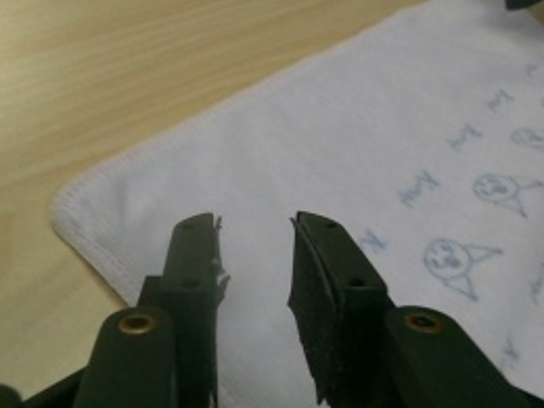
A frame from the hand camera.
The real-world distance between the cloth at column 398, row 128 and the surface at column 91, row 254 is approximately 16.3 cm.
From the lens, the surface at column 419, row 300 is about 17.1 cm away.
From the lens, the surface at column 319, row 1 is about 29.7 cm away.
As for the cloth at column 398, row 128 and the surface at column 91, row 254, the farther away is the cloth at column 398, row 128.
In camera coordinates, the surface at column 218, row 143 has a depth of 19.1 cm.
